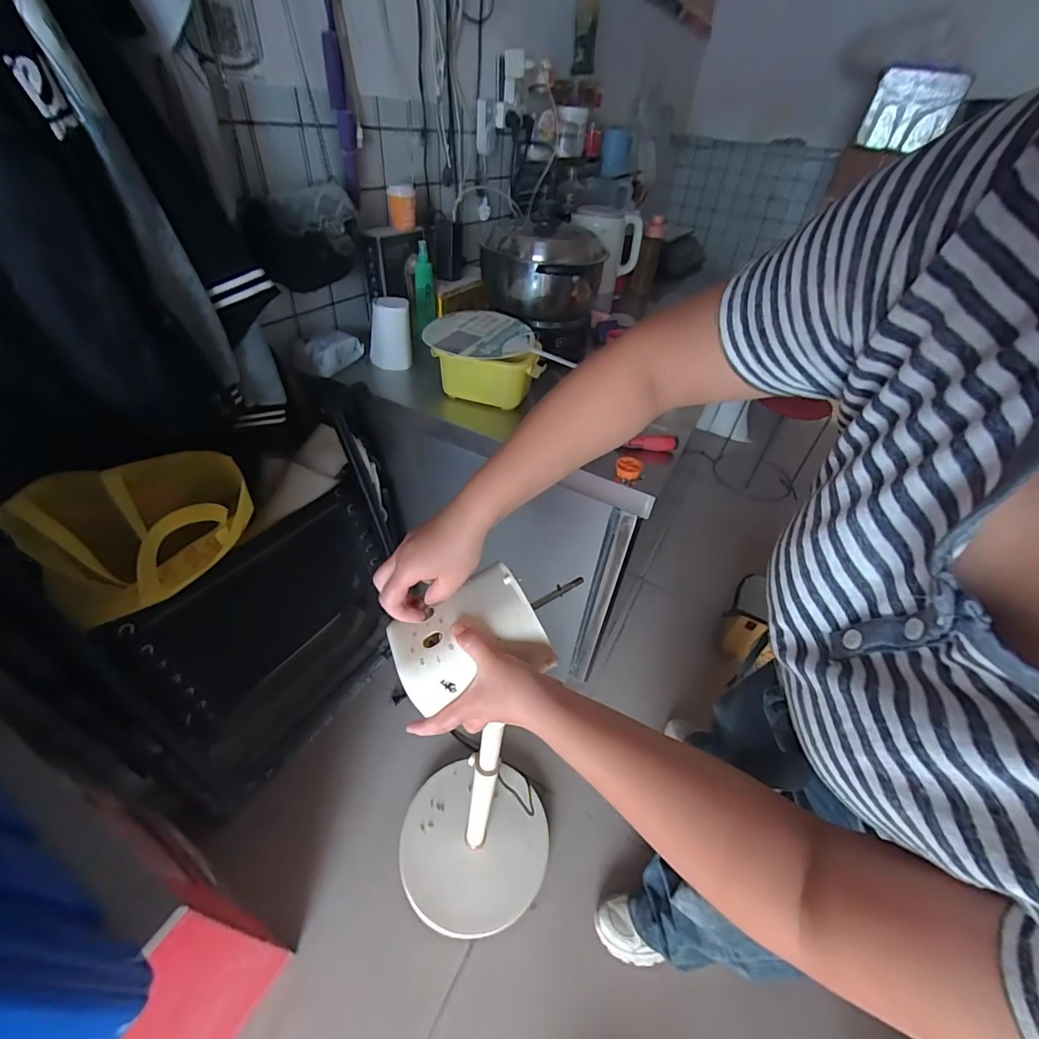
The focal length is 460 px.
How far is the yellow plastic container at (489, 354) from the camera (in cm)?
91.6
